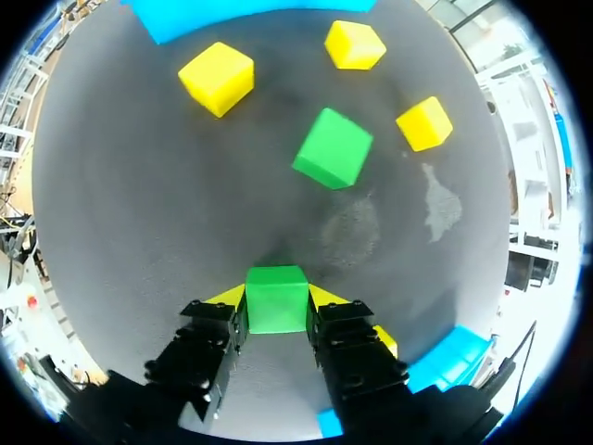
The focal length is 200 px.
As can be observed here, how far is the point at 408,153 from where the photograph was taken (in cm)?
11.8

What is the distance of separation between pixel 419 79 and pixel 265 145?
0.16 metres

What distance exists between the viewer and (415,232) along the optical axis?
0.400 ft

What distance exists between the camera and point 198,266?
0.11 metres

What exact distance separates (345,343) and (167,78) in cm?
19.1

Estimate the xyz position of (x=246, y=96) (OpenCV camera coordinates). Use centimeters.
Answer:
(-2.4, -7.5, 10.6)

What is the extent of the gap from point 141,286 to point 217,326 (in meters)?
0.09

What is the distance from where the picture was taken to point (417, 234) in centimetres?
12.2

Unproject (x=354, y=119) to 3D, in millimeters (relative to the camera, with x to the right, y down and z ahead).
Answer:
(46, -64, 112)

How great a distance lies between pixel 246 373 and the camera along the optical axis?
11.8 centimetres

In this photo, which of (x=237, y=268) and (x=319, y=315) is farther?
(x=237, y=268)

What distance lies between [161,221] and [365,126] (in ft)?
0.48

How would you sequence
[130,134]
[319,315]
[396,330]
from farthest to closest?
1. [396,330]
2. [130,134]
3. [319,315]

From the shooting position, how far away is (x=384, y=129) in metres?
0.12

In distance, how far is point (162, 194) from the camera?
105 mm

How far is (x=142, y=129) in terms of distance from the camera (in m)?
0.10

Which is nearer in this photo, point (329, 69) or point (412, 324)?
point (329, 69)

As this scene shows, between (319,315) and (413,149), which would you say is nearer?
(319,315)

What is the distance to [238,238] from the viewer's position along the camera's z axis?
0.11m

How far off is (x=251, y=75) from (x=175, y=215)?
95 millimetres

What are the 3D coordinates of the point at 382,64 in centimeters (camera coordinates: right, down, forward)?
(8.2, -12.8, 11.2)

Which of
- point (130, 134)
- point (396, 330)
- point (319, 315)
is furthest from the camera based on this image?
point (396, 330)
